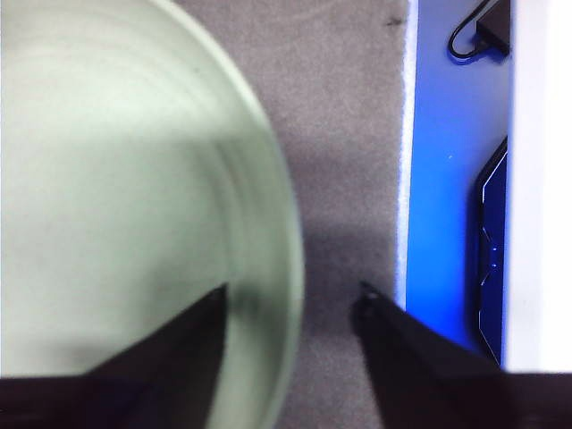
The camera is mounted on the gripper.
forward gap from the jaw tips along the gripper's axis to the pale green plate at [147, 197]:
2.1 centimetres
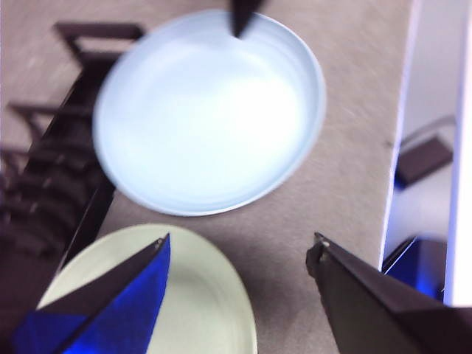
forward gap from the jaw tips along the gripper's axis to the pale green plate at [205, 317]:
10.9 centimetres
